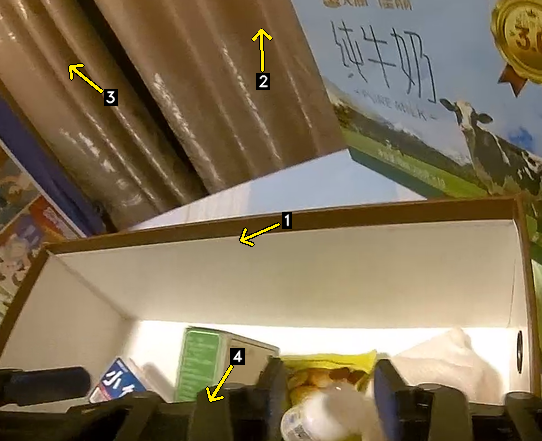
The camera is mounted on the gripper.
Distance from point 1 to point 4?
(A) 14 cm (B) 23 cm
A
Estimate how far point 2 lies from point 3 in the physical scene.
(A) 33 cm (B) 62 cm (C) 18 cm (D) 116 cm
B
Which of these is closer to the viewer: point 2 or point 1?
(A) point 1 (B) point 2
A
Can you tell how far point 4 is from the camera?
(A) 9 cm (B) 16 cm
A
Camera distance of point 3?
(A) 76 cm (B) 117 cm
B
